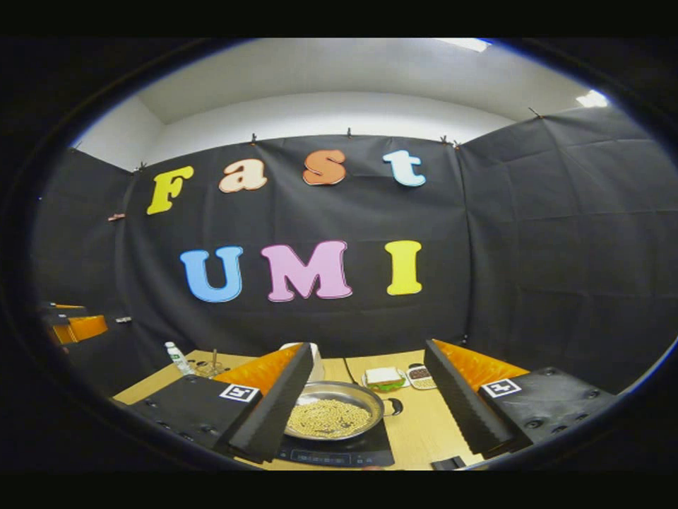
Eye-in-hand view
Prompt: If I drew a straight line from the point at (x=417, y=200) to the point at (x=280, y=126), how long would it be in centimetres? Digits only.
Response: 94.4

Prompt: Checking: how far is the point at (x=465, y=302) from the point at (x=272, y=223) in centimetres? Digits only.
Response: 101.5

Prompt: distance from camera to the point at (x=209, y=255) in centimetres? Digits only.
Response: 88.1

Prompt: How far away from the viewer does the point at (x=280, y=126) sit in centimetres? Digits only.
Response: 99.9

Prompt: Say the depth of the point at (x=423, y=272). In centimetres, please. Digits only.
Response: 90.7

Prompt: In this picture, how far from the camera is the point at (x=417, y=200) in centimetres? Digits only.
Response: 92.4

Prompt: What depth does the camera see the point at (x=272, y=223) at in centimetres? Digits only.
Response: 89.6

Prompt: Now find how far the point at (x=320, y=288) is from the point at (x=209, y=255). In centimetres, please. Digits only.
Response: 57.9

